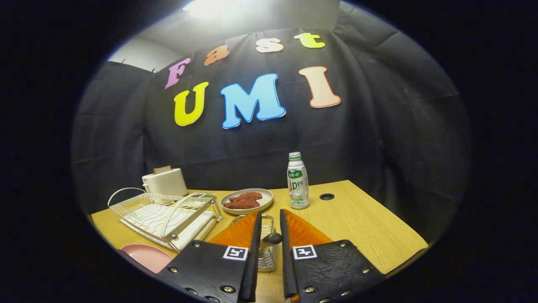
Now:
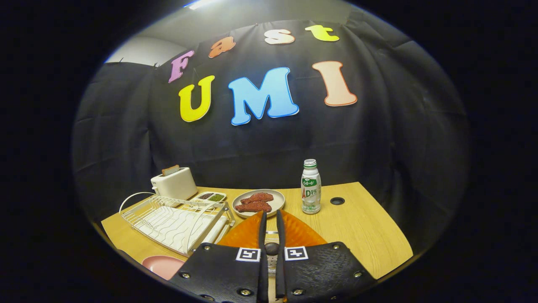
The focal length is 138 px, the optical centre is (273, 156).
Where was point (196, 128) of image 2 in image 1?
[189, 132]
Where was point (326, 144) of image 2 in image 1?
[313, 144]
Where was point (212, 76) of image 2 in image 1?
[206, 83]
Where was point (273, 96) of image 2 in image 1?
[262, 100]
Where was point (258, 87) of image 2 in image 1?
[248, 92]
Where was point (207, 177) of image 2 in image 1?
[198, 180]
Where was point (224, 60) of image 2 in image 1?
[218, 67]
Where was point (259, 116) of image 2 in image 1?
[248, 119]
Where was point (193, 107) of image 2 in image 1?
[187, 111]
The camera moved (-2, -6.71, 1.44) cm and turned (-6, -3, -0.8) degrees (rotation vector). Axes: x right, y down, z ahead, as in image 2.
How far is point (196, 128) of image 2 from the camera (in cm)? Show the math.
Match in image 1: (189, 132)
Lens distortion: too large to triangulate
Depth ≈ 72.4 cm
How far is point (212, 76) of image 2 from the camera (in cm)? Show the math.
Match in image 1: (206, 83)
Lens distortion: too large to triangulate
Depth ≈ 64.9 cm
